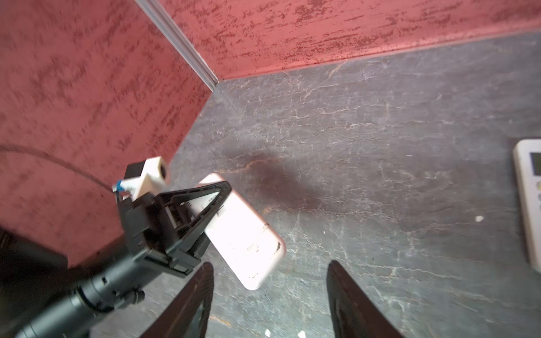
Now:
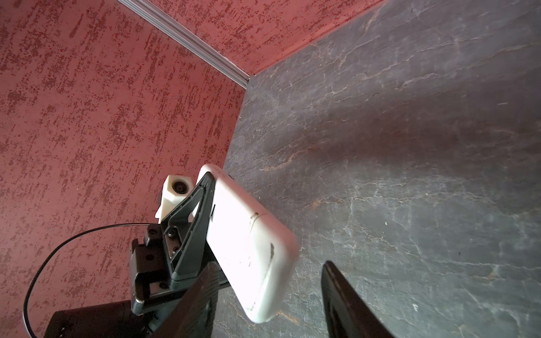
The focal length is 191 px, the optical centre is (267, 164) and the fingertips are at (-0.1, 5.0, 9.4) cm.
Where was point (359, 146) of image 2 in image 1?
[311, 166]
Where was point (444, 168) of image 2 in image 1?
[370, 193]
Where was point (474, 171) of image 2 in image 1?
[388, 198]
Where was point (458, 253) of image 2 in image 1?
[372, 258]
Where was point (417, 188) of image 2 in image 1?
[350, 206]
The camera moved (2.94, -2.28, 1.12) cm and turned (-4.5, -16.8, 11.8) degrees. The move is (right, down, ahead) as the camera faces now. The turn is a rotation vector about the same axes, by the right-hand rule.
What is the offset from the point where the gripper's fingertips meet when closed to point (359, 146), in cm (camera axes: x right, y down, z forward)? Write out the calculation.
In image 1: (311, 166)
Lens distortion: small
Corrected for the turn = (311, 166) rotated by (4.5, 16.8, -11.8) degrees = (374, 134)
Shift in x = 374 − 359 = 15 px
Pixels from centre = 374 − 267 = 107 px
Depth = (focal length × move right − pixels from centre × move ahead) ÷ shift = (191 × 2.94 − 107 × 1.12) ÷ 15 = (561.54 − 119.84) ÷ 15 = 441.7 ÷ 15 = 29.4 cm
Right of the camera ≈ 14.2 cm
Down from the camera ≈ -2.5 cm
Offset = (right, down, depth) − fingertips = (14.2, -2.5, 29.4) − (-0.1, 5.0, 9.4) = (14.3, -7.5, 20.0) cm
Between the fingers? no
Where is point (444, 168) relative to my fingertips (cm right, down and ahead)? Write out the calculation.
In image 1: (370, 193)
Lens distortion: small, but non-square pixels can throw off triangulation
Depth by eye ≈ 21.0 cm
Right of the camera = (x − centre x) × depth ÷ focal length = (444 − 267) × 21.0 ÷ 191 = 19.5 cm
Down from the camera = (y − centre y) × depth ÷ focal length = (168 − 164) × 21.0 ÷ 191 = 0.4 cm
Offset = (right, down, depth) − fingertips = (19.5, 0.4, 21.0) − (-0.1, 5.0, 9.4) = (19.6, -4.6, 11.6) cm
Between the fingers? no
